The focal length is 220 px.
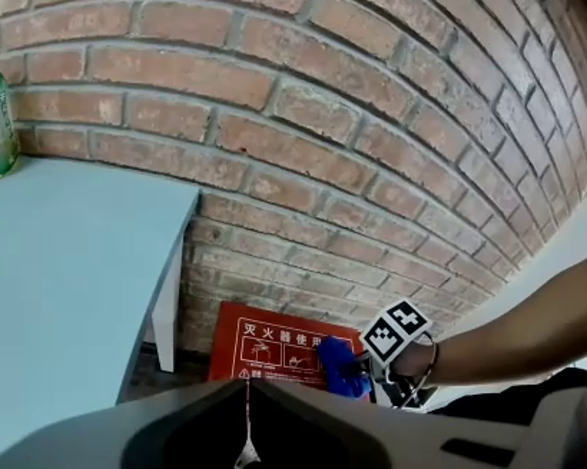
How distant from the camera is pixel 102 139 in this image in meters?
0.24

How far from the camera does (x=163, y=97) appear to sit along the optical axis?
0.759ft

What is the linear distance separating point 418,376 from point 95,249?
44.5cm

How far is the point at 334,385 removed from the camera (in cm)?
37.1

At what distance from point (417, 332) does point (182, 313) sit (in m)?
0.54

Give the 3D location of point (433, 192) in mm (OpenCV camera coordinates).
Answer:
(245, -80, 366)

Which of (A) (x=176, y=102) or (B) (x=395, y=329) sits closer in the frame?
(A) (x=176, y=102)

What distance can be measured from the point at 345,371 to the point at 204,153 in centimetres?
45.4

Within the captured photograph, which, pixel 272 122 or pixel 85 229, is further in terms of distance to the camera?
pixel 272 122

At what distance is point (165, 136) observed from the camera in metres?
0.26

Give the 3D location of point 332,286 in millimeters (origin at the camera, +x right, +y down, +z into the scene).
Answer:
(93, 118, 492)

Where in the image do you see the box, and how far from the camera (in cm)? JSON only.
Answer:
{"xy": [271, 346], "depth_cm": 38.6}

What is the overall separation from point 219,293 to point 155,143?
345 mm

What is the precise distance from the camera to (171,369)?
2.010ft

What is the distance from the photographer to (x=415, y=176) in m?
0.35

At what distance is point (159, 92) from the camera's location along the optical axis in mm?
226

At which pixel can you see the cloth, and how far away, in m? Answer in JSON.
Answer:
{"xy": [338, 363], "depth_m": 0.390}

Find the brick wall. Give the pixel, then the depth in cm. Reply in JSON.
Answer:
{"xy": [364, 99], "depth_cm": 27.1}

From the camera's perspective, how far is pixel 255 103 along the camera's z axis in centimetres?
25.9
